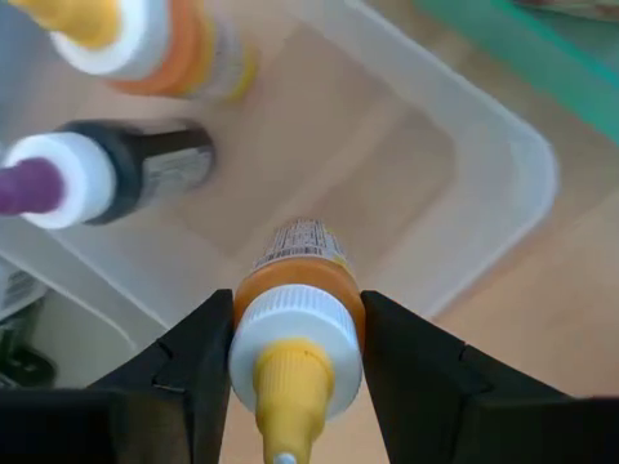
Operator: Measure how far the purple-tipped dark bottle at (98, 174) sits above or below the gripper's centerline in the wrist view.
A. 3.1 centimetres up
B. 3.1 centimetres down
Robot: A.
Operator: what correction lines the end effector up with the bin at (525, 155)? horizontal and vertical
A. 6.9 centimetres to the left, 3.6 centimetres down
B. 6.9 centimetres to the right, 3.6 centimetres down
C. 6.9 centimetres to the left, 3.6 centimetres up
D. 6.9 centimetres to the right, 3.6 centimetres up
Robot: D.
Operator: Could you tell me how far to the left or right the purple-tipped dark bottle at (98, 174) is from the fingers?
A. 5.6 centimetres to the right
B. 5.6 centimetres to the left
Robot: B.
Operator: distance from camera to the purple-tipped dark bottle at (98, 174)?
A. 25.4 centimetres
B. 17.5 centimetres
C. 12.0 centimetres
Robot: C.
Operator: in gripper-cam coordinates, is the small orange bottle at (298, 279) an up move or a down move?
A. up
B. down
Robot: A.
Operator: How far must the jaws travel forward to reach the level of the bin at (525, 155)?
A. 1.3 centimetres
B. 5.8 centimetres
C. 2.7 centimetres
D. 12.4 centimetres
Robot: C.
